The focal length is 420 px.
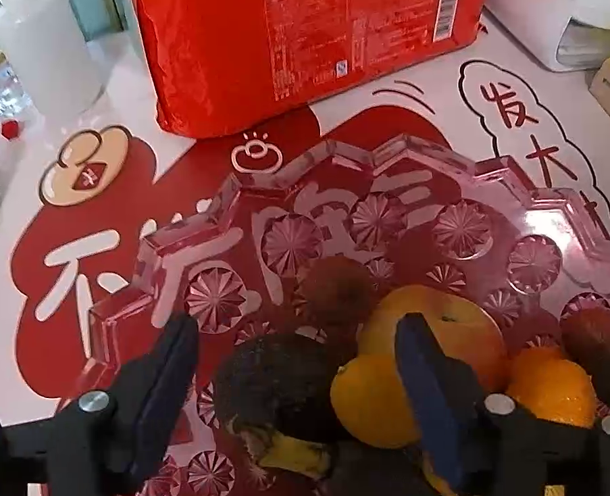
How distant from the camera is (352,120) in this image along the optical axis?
28.3 cm

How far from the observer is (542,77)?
31.3cm

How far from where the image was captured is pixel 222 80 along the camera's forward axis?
22.4 cm

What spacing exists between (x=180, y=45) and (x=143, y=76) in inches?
5.03

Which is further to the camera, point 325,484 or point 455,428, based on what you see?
point 325,484

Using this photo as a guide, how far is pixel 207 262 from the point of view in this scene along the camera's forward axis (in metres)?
0.174

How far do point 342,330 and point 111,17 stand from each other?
37.5cm

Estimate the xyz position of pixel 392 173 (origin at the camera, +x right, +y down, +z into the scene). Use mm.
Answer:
(40, -34, 187)

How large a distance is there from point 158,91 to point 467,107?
0.226 m

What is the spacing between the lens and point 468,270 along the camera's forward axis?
20.2cm

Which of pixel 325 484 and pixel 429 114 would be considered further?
pixel 429 114

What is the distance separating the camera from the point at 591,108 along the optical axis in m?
0.300

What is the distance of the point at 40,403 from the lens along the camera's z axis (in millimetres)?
193

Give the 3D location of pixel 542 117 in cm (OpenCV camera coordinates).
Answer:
(19.8, -10.3, 29.1)

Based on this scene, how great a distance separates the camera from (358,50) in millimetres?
257

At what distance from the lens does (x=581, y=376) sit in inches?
4.86

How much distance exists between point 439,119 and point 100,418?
286 mm

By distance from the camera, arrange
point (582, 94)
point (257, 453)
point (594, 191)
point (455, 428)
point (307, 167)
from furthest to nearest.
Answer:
1. point (582, 94)
2. point (594, 191)
3. point (307, 167)
4. point (257, 453)
5. point (455, 428)

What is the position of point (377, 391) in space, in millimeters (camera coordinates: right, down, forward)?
(23, 46, 126)

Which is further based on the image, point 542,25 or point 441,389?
point 542,25

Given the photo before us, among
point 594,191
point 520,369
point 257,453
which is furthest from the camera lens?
point 594,191

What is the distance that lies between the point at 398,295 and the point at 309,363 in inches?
1.93

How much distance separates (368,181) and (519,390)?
0.112m
